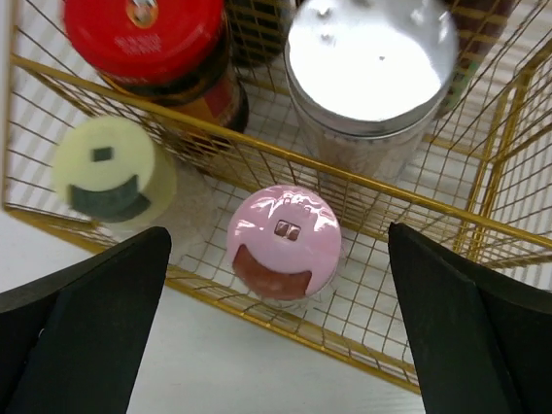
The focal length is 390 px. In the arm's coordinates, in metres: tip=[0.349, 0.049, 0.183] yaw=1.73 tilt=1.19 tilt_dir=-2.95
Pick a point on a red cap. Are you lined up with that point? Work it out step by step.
Red cap: pixel (144, 11)
Going straight down, the gripper lands at: (279, 235)
Error right in the picture ≈ -0.050 m
Error up in the picture ≈ 0.086 m
Picture right, in the arm's axes = (cos(yaw), sin(yaw)) = (cos(1.73), sin(1.73)) = (-0.159, 0.987)
Picture up, in the arm's axes = (-sin(yaw), cos(yaw)) = (-0.987, -0.159)
Move = error right × picture right + error up × picture up = -0.050 × (-0.159, 0.987) + 0.086 × (-0.987, -0.159) = (-0.077, -0.063) m
New position = tip + move = (0.349, 0.049) + (-0.077, -0.063) = (0.272, -0.014) m
Length of the move = √((-0.077)² + (-0.063)²) = 0.099 m
Lined up (within 0.02 m)? 0.099 ≥ 0.02, so no
